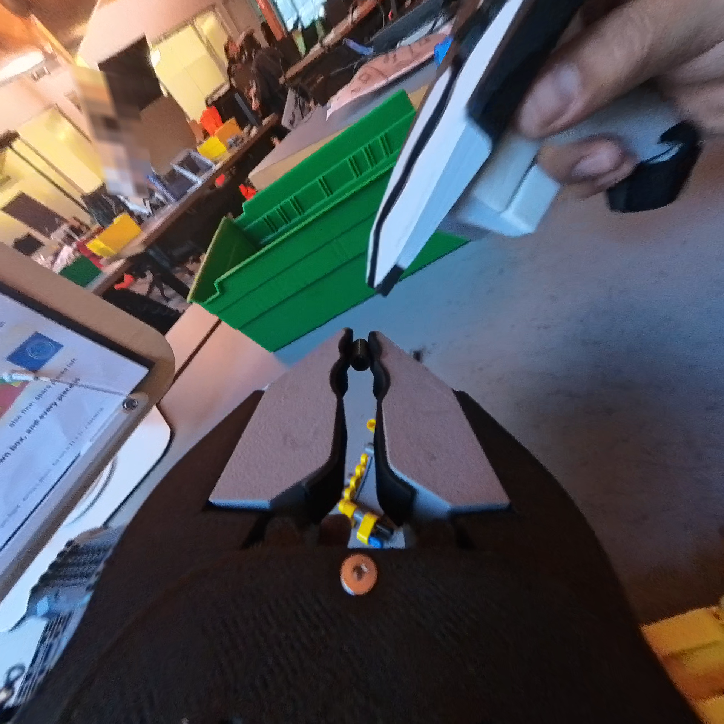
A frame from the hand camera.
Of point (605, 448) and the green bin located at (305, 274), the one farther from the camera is the green bin located at (305, 274).
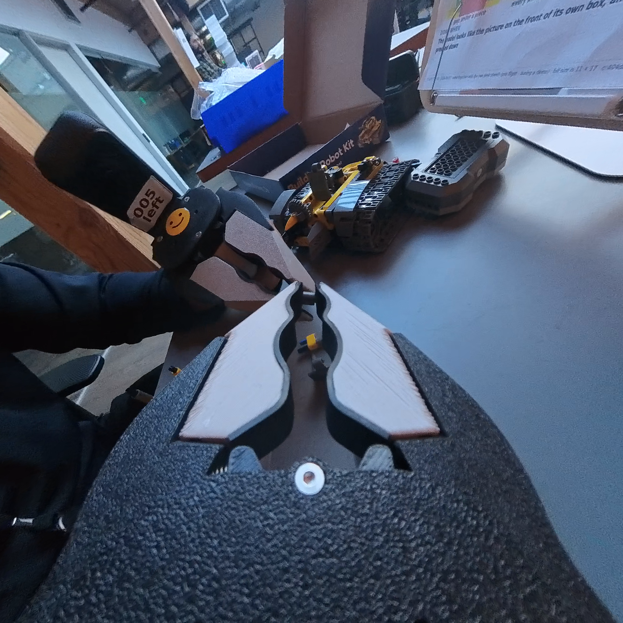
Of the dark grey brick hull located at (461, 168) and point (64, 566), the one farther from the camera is the dark grey brick hull located at (461, 168).
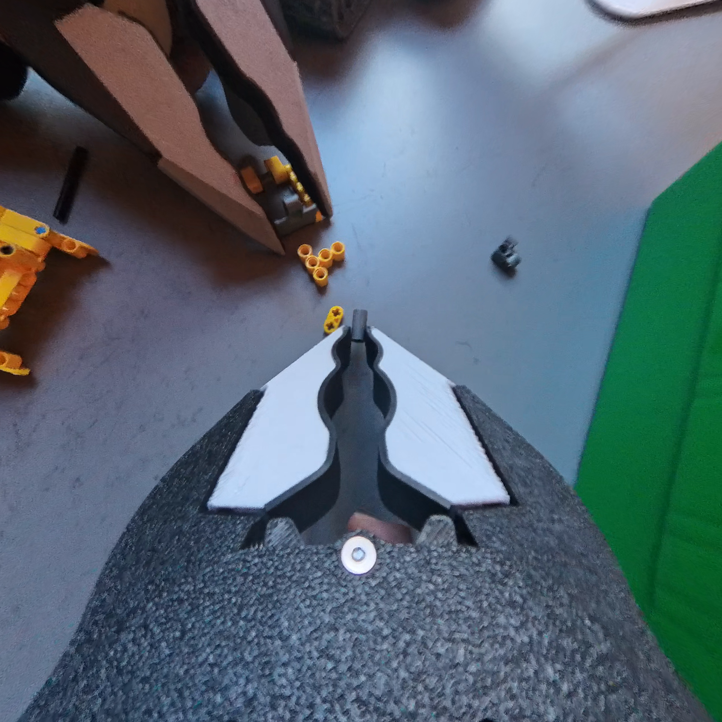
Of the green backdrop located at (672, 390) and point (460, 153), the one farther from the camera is point (460, 153).
